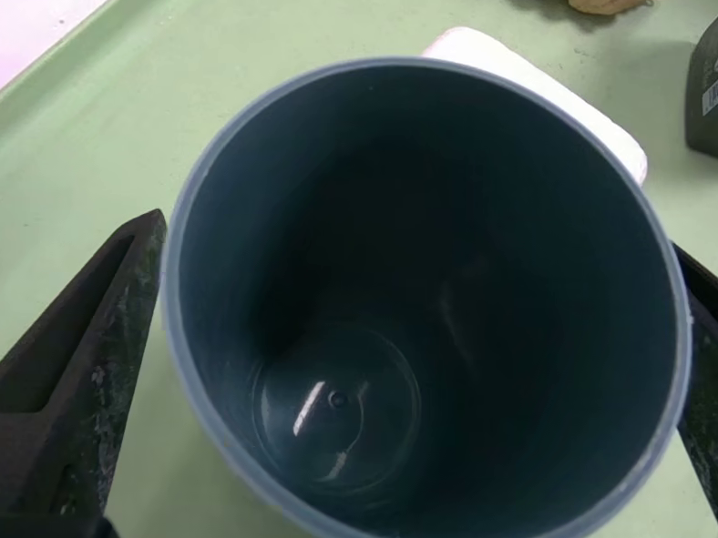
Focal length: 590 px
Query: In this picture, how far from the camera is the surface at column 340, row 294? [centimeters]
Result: 15.5
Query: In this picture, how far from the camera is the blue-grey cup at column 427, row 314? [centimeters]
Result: 14.8
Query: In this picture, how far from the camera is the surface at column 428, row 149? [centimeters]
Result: 10.7
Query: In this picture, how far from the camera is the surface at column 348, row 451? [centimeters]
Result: 15.5
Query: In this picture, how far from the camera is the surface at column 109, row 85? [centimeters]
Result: 20.4
